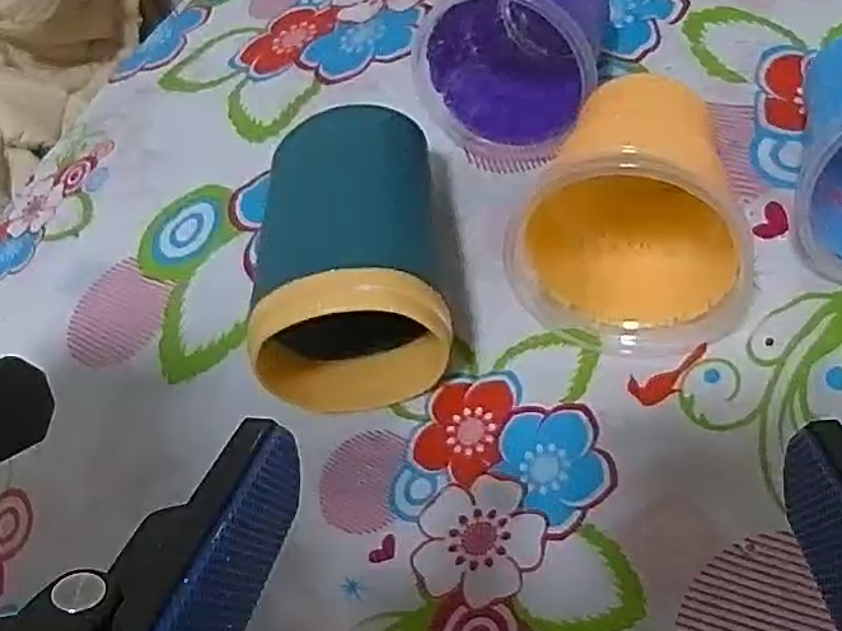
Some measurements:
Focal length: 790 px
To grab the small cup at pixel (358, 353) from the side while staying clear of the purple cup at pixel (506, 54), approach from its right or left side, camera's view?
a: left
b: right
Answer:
a: left
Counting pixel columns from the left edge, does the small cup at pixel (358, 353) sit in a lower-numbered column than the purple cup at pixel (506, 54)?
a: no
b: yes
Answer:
b: yes
